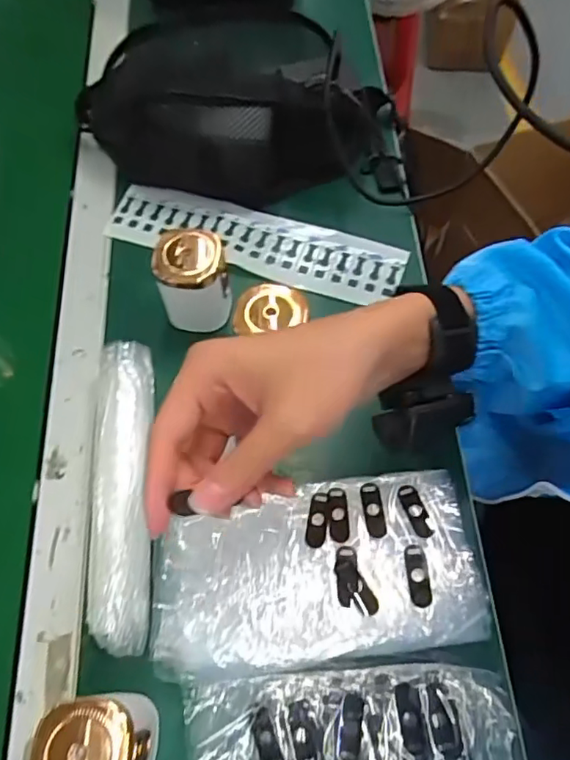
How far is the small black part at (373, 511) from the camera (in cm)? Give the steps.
Endpoints: (369, 482), (377, 538)
Physical size ≈ 4.1 cm
Size in pixels = √((377 - 369)² + (538 - 482)²) = 57 px
Focal length ≈ 560 px
Depth = focal length × physical size / size in pixels = 560 × 4.1 / 57 = 40.3 cm
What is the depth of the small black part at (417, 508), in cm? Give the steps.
Endpoints: (402, 485), (428, 537)
Physical size ≈ 4.2 cm
Size in pixels = √((428 - 402)² + (537 - 485)²) = 58 px
Depth = focal length × physical size / size in pixels = 560 × 4.2 / 58 = 40.6 cm
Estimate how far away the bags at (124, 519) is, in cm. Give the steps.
Endpoints: (128, 341), (114, 656)
Physical size ≈ 23.6 cm
Size in pixels = √((128 - 114)² + (656 - 341)²) = 315 px
Depth = focal length × physical size / size in pixels = 560 × 23.6 / 315 = 42.0 cm
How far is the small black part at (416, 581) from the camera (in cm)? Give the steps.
Endpoints: (413, 546), (423, 609)
Physical size ≈ 4.3 cm
Size in pixels = √((423 - 413)² + (609 - 546)²) = 64 px
Depth = focal length × physical size / size in pixels = 560 × 4.3 / 64 = 37.6 cm
